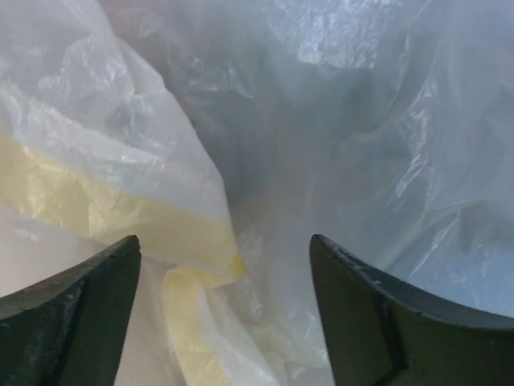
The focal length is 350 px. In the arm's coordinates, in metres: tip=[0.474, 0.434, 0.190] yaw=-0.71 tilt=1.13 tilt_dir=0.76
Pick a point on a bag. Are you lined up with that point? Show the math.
Bag: pixel (94, 161)
Going straight down, the gripper lands at: (224, 243)
Gap right in the picture ≈ -0.054 m
Gap up in the picture ≈ 0.030 m
Picture right, in the arm's axes = (cos(yaw), sin(yaw)) = (cos(-0.71), sin(-0.71)) = (0.758, -0.652)
Picture up, in the arm's axes = (-sin(yaw), cos(yaw)) = (0.652, 0.758)
Move = gap right * picture right + gap up * picture up = -0.054 * (0.758, -0.652) + 0.030 * (0.652, 0.758) = (-0.021, 0.058) m
New position = tip + move = (0.474, 0.434) + (-0.021, 0.058) = (0.453, 0.492) m
Distance to move = sqrt((-0.021)^2 + 0.058^2) = 0.062 m
Lined up (within 0.02 m)? 0.062 >= 0.02, so no
